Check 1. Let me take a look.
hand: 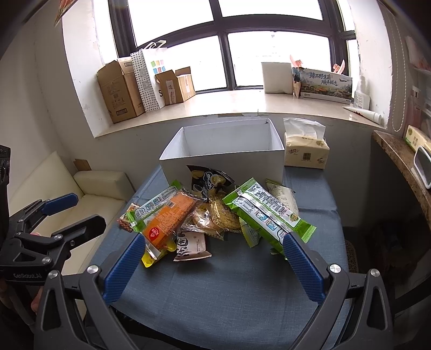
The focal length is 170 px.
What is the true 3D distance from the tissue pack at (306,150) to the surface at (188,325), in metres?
0.497 m.
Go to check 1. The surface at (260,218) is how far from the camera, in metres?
0.249 m.
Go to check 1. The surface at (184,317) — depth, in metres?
0.215 m.
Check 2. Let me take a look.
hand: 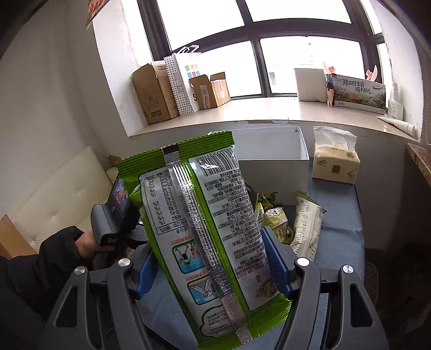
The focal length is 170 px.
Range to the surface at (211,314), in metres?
0.078 m.
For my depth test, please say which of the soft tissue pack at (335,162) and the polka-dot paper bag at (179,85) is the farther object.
The polka-dot paper bag.
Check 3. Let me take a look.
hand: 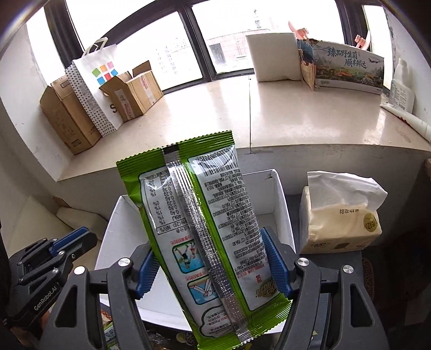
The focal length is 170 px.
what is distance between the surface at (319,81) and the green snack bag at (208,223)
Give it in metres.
0.540 m.
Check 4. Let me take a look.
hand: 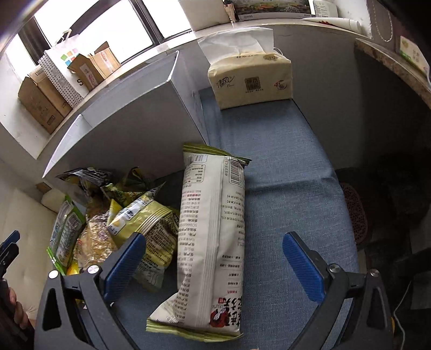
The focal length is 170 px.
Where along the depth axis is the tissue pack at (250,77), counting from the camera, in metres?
0.213 m.
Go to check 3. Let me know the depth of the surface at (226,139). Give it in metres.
0.111 m.
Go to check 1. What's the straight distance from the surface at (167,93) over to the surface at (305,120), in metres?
0.777 m.
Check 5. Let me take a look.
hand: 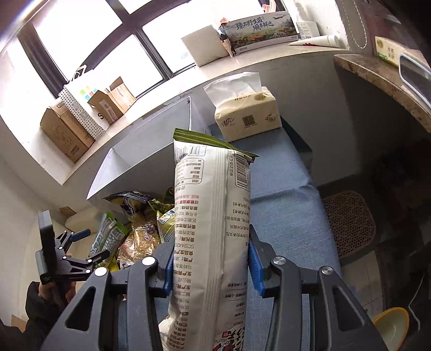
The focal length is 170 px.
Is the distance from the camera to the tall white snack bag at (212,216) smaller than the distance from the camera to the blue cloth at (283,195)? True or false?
True.
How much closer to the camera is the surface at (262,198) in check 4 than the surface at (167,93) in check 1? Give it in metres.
0.670 m.
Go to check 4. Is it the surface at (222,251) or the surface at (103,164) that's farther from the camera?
The surface at (103,164).
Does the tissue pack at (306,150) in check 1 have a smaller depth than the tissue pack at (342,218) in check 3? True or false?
False.
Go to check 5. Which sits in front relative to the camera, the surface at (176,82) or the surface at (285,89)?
The surface at (285,89).
